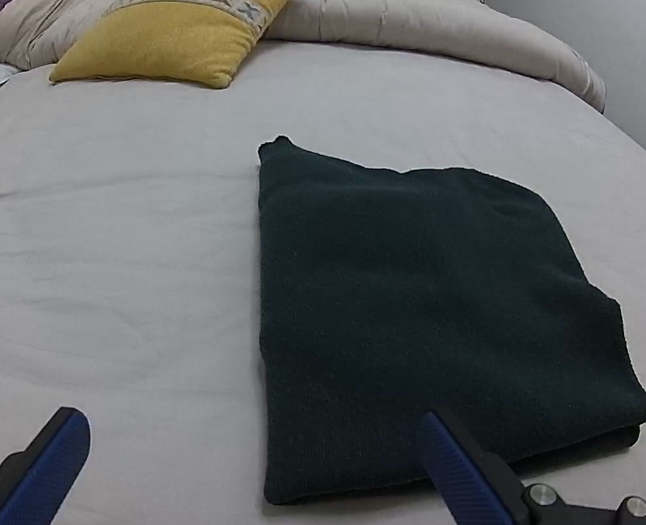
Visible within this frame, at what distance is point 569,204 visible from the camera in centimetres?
39.8

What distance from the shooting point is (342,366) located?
207 mm

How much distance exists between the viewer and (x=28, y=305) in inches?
9.26

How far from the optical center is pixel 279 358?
0.693ft

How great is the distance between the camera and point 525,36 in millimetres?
753

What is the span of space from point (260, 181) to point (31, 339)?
0.753ft

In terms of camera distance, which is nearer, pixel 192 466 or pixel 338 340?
pixel 192 466

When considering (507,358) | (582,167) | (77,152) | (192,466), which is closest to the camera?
(192,466)

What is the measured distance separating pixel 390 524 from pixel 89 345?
21.1 cm

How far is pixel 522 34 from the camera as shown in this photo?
754mm

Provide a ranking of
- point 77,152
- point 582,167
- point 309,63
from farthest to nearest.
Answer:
point 309,63 → point 582,167 → point 77,152

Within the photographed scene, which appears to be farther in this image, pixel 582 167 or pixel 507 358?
pixel 582 167

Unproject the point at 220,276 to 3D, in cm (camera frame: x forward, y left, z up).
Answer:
(27.4, 7.2, -1.0)

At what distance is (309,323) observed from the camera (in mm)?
228

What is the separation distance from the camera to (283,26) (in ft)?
2.475

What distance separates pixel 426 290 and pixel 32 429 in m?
0.262

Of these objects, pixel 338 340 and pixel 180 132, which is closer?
pixel 338 340

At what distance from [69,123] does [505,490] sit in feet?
2.014

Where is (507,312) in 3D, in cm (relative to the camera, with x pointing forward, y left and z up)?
(23.9, -12.2, -3.0)

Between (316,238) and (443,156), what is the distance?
0.236 meters

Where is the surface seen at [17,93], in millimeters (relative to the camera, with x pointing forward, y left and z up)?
(592, 613, 374)

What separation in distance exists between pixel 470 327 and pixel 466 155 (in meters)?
0.284

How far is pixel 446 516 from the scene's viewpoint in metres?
0.169
